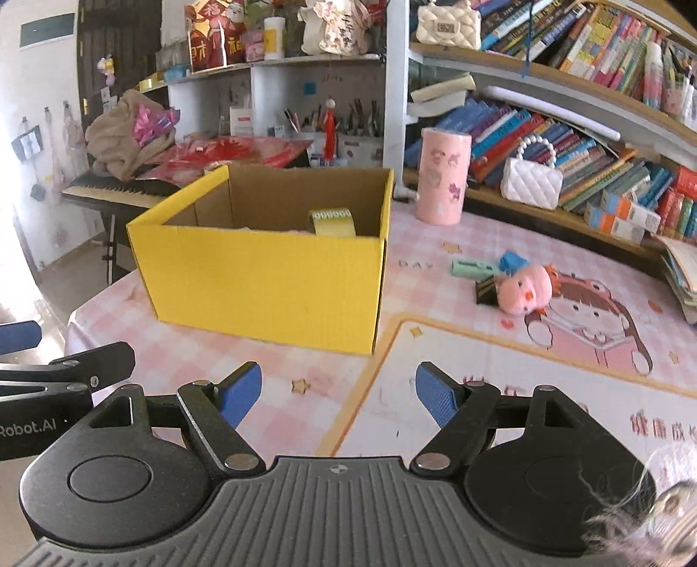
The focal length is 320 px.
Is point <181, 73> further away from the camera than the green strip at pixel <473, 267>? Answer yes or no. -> yes
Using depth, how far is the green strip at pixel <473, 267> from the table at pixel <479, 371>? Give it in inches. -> Roughly 6.6in in a straight line.
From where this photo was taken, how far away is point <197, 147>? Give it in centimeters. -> That's 76.8cm.
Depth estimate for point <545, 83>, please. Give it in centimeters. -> Approximately 48.5cm.
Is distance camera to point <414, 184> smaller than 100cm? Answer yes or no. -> yes
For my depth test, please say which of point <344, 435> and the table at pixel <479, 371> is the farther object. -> Farther: the table at pixel <479, 371>
